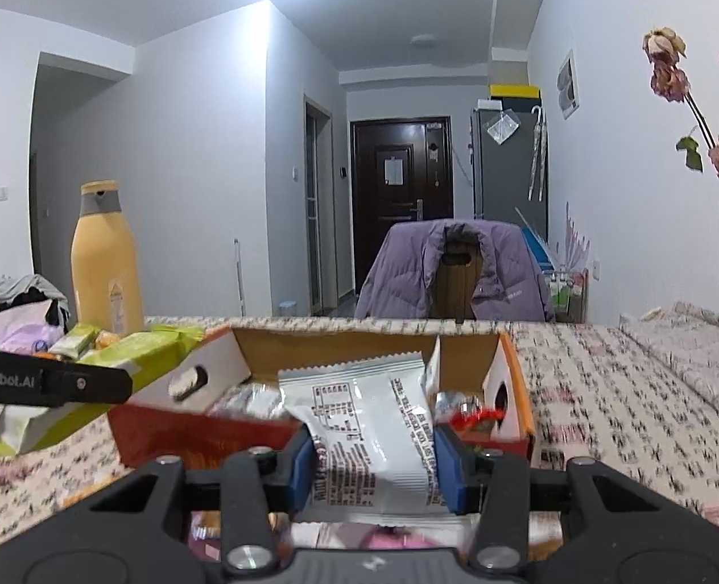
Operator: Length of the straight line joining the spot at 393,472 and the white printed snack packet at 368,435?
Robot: 0.02 m
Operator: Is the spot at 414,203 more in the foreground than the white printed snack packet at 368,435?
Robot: no
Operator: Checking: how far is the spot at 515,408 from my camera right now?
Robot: 0.27 m
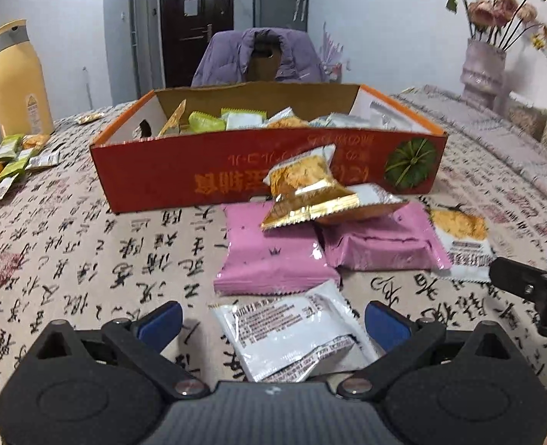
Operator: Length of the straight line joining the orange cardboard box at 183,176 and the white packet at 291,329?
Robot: 0.16 m
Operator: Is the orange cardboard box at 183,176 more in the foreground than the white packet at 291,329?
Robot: no
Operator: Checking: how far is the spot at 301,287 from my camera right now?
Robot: 0.17 m
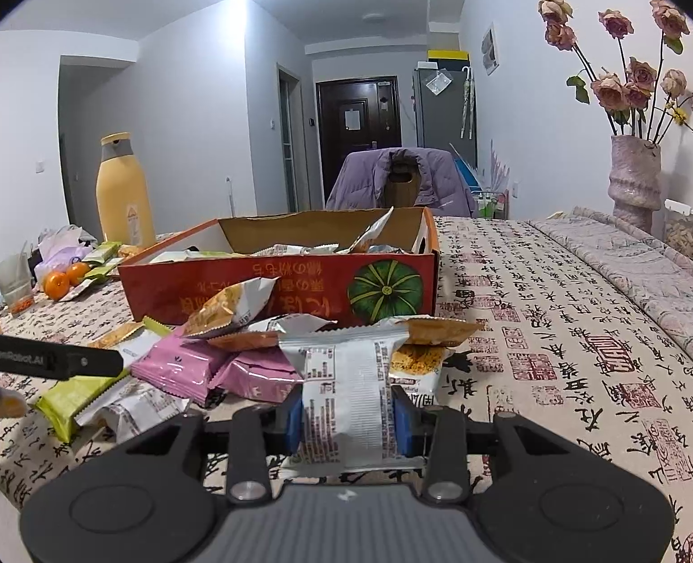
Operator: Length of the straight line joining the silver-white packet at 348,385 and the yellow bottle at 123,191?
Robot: 0.79 m
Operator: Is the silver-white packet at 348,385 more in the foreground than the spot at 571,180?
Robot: yes
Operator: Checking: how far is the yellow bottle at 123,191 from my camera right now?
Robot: 0.64 m
